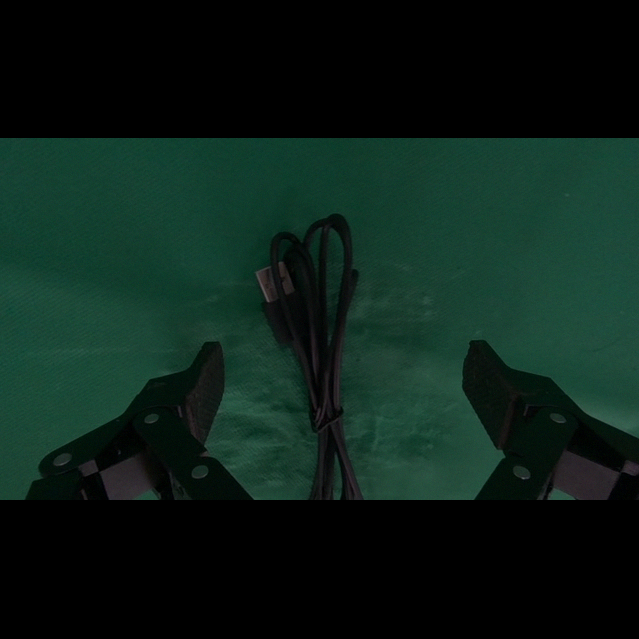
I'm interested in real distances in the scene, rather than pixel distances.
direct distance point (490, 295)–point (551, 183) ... 50 mm
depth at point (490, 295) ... 166 mm
